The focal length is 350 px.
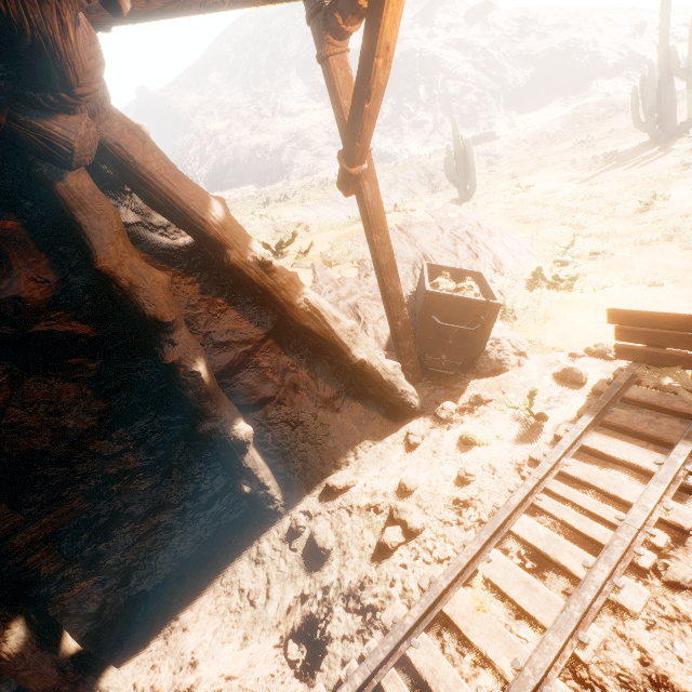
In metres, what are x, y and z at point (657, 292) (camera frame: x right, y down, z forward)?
(5.34, -0.92, 5.92)

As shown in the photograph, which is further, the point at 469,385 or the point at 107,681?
the point at 469,385

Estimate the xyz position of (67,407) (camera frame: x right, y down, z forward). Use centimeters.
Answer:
(-236, 52, 294)

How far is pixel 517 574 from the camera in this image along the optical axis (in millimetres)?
2598

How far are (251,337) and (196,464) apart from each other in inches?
57.4

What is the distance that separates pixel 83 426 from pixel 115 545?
1.36 meters

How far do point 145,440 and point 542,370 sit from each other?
15.8ft

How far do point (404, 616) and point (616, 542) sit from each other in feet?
5.29

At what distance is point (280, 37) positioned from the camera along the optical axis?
221 feet

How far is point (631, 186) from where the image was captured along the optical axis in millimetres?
11211

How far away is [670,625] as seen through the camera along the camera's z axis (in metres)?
2.10

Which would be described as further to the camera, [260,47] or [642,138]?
[260,47]

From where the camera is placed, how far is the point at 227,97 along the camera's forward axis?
218 feet

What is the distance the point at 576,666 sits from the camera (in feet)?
6.85

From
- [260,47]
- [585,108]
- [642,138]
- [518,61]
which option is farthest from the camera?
[260,47]

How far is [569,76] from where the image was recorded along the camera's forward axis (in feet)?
126

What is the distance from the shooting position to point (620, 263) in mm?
7355

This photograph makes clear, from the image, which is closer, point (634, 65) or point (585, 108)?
point (585, 108)

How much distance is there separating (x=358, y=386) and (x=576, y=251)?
7.25 metres

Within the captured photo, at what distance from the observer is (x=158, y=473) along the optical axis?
3.46 meters

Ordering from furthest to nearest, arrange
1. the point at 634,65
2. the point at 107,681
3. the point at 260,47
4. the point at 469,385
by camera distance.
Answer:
the point at 260,47 → the point at 634,65 → the point at 469,385 → the point at 107,681

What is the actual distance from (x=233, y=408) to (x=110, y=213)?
6.18 ft

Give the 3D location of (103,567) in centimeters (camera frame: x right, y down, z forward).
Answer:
(-243, 221, 346)
